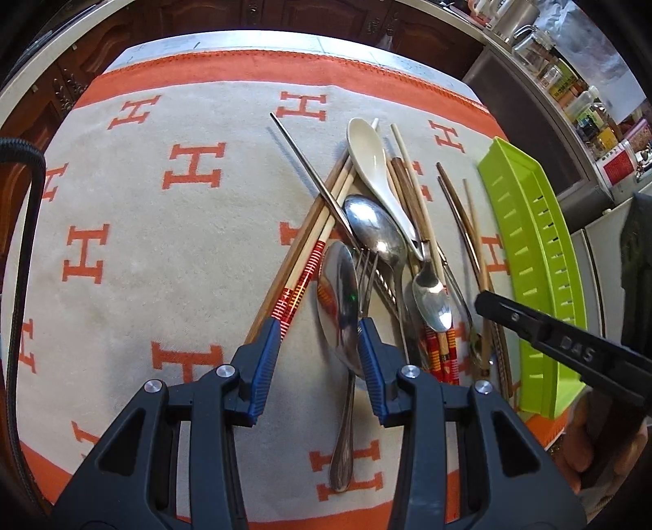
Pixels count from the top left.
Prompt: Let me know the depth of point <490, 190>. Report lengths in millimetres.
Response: It's 229 millimetres away.

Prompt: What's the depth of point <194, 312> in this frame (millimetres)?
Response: 134 millimetres, roughly.

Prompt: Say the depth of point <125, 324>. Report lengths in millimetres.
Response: 119 millimetres, roughly.

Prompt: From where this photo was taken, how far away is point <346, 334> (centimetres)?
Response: I'd say 12 centimetres.

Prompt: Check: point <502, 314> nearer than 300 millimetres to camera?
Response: yep

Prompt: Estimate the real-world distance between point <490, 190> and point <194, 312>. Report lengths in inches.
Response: They're about 12 inches apart.

